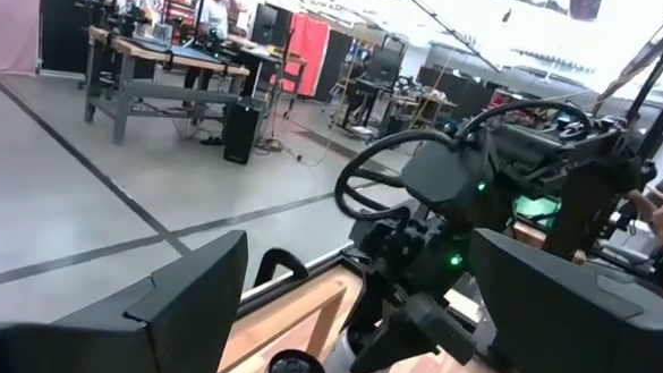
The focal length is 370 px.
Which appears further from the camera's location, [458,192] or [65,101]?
[65,101]

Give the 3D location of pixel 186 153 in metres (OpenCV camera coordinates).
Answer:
(-1.384, -0.313, 3.484)

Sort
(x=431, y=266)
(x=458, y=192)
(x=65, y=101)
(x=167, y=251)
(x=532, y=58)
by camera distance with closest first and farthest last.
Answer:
1. (x=458, y=192)
2. (x=431, y=266)
3. (x=167, y=251)
4. (x=65, y=101)
5. (x=532, y=58)

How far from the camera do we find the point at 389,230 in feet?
1.074

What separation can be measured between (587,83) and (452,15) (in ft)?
6.315

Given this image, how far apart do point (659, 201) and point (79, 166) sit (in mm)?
3303

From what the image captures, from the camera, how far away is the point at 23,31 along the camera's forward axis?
11.907ft

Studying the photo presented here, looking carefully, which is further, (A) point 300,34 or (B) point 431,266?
(A) point 300,34

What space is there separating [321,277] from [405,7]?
5.195 m

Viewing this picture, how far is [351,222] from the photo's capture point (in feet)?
10.546

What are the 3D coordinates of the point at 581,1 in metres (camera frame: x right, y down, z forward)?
(2.902, -2.140, 4.211)

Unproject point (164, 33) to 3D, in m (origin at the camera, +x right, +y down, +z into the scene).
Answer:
(-1.609, -1.477, 3.497)

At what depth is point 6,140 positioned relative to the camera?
2.632m

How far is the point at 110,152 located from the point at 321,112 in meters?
3.283

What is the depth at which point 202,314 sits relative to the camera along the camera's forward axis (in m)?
0.077

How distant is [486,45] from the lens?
4937mm

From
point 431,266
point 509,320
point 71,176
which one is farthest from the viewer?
point 71,176

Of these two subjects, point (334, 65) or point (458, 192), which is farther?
point (334, 65)

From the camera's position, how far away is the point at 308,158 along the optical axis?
4569mm

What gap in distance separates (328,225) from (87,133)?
7.453 ft

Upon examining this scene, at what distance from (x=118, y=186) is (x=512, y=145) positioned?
2748 mm

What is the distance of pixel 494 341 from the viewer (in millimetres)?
681

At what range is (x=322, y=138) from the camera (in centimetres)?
546.9
